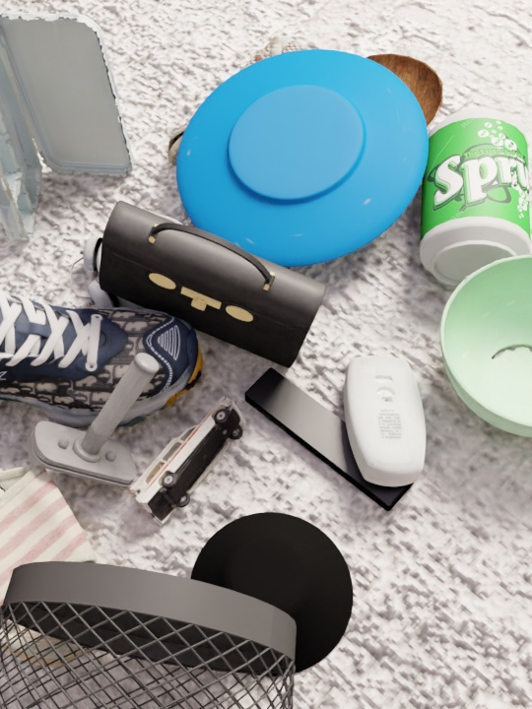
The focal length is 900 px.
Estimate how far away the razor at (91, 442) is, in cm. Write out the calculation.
Opposite edges: (138, 353), (110, 483)
Real span parallel to the image plane ≈ 10.3 cm
Span in the image = √((138 − 110)² + (483 − 353)²) = 133 px
Depth = focal length × real span / span in the image = 900 × 10.3 / 133 = 69.7 cm
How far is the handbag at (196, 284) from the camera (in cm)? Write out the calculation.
Opposite edges: (98, 241), (311, 324)
Real span parallel to the image plane ≈ 17.2 cm
Span in the image = √((311 − 98)² + (324 − 241)²) = 229 px
Depth = focal length × real span / span in the image = 900 × 17.2 / 229 = 67.6 cm
